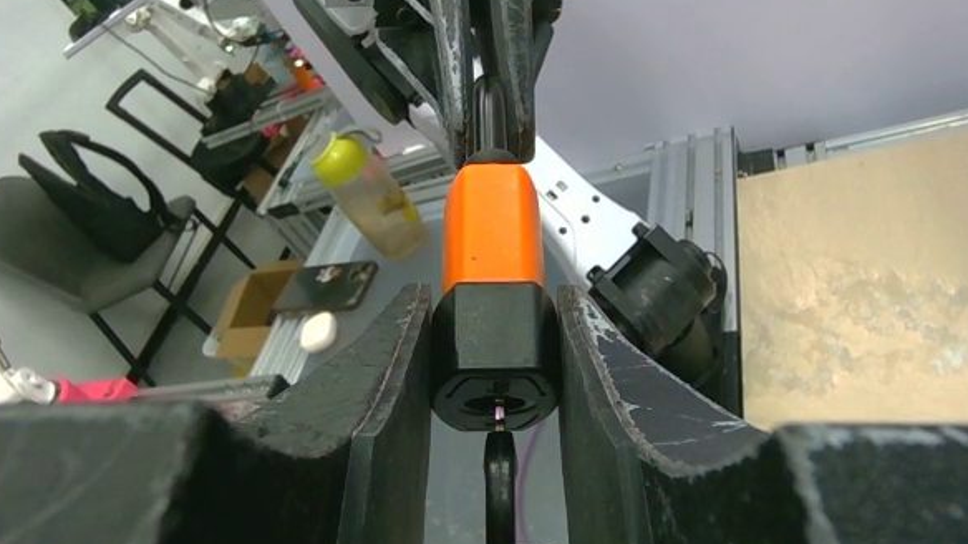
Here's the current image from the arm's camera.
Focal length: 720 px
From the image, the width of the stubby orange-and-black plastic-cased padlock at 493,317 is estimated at 0.7 in.
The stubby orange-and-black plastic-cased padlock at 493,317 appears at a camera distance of 4.7 in.
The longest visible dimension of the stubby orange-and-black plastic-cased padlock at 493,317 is 1.9 in.
